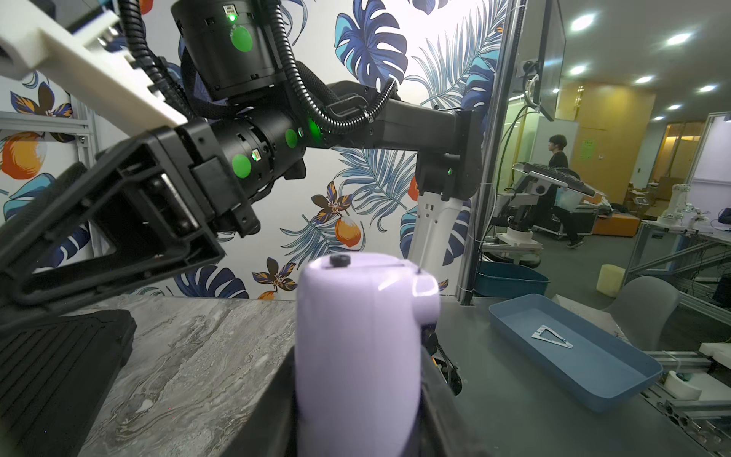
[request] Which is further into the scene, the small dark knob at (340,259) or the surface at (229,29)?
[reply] The surface at (229,29).
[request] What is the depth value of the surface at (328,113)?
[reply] 22.7 centimeters.
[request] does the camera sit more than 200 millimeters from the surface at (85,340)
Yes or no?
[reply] Yes.
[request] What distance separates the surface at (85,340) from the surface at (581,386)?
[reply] 85.3 centimeters.
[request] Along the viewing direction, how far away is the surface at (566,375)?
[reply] 49.1 centimeters.
